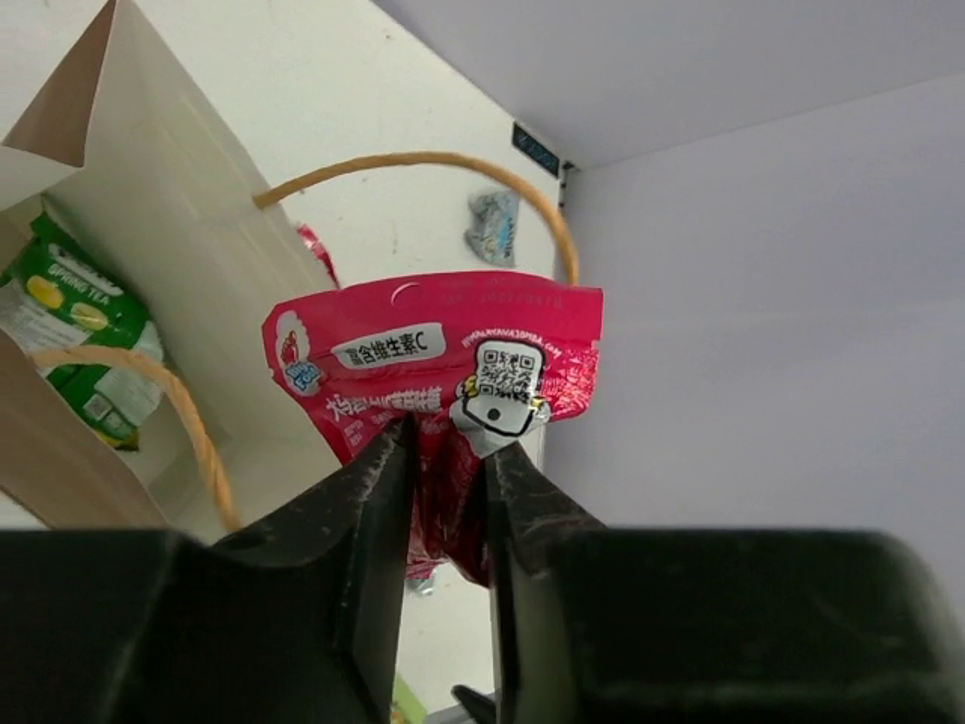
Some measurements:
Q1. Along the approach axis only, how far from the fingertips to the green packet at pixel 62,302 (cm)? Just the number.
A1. 13.9

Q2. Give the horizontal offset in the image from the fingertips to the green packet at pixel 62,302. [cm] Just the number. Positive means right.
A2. -21.1

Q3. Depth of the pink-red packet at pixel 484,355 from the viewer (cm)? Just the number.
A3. 12.5

